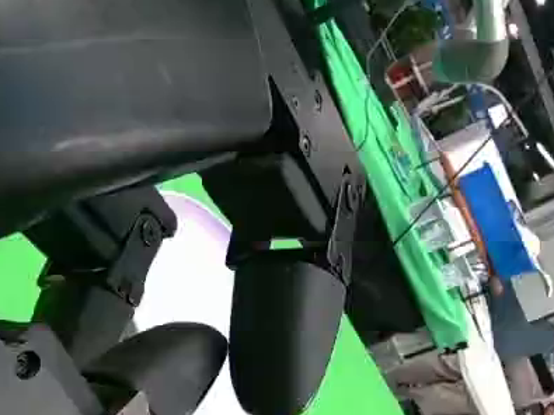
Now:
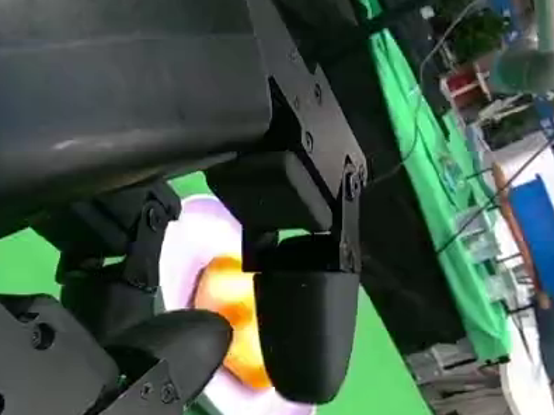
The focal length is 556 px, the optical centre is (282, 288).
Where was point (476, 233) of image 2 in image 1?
[430, 222]
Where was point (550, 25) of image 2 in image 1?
[488, 16]
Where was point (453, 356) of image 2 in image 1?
[412, 345]
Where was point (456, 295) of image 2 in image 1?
[414, 284]
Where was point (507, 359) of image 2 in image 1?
[465, 345]
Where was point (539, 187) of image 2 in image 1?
[488, 174]
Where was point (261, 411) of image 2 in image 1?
out of view
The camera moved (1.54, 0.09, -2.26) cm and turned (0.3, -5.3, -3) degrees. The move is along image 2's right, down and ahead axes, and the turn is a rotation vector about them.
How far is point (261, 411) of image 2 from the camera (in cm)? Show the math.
In image 1: out of view, so can't triangulate
Depth by eye ≈ 41.7 cm
